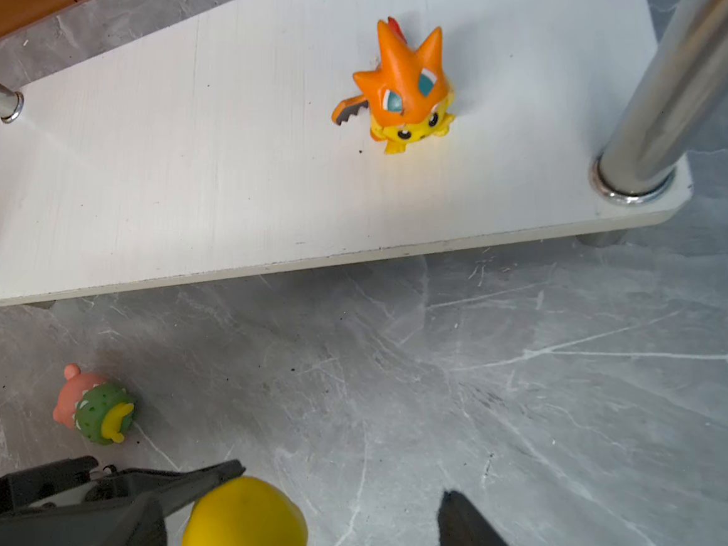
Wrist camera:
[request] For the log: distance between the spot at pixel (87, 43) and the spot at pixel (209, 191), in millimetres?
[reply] approx 344 millimetres
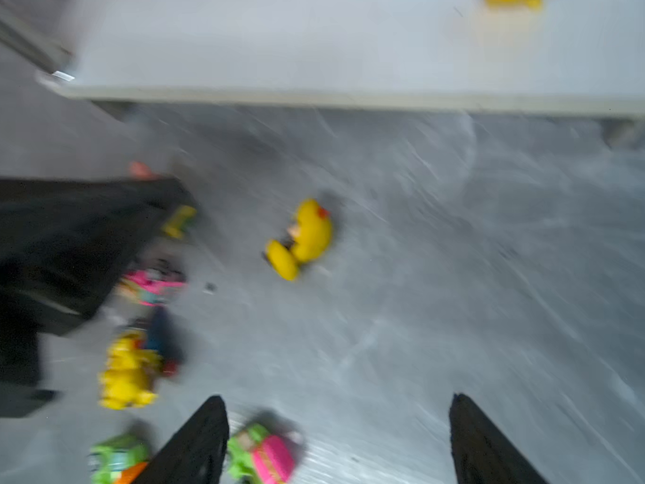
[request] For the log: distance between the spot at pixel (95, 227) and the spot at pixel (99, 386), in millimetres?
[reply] approx 212 millimetres
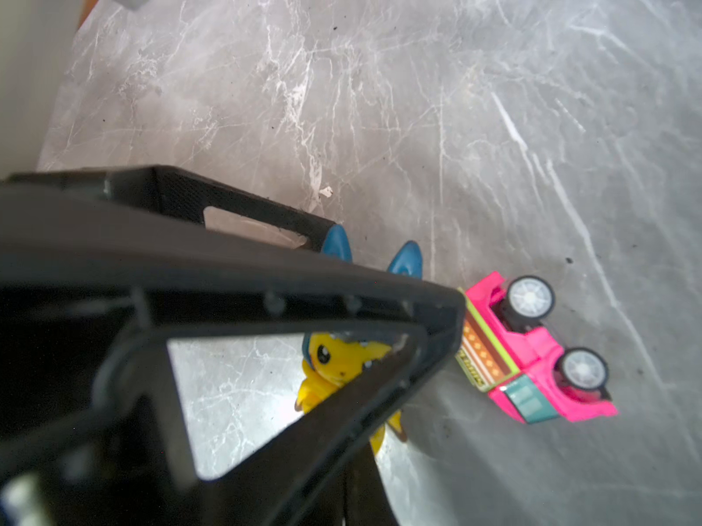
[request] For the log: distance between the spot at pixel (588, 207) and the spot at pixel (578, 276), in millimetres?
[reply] approx 26 millimetres
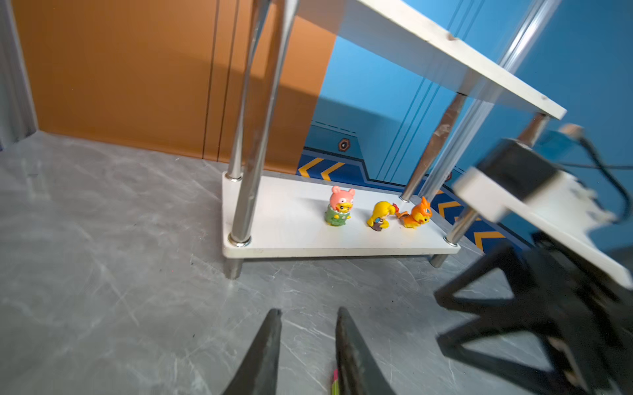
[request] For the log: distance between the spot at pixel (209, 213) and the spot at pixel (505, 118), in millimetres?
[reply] approx 936 millimetres
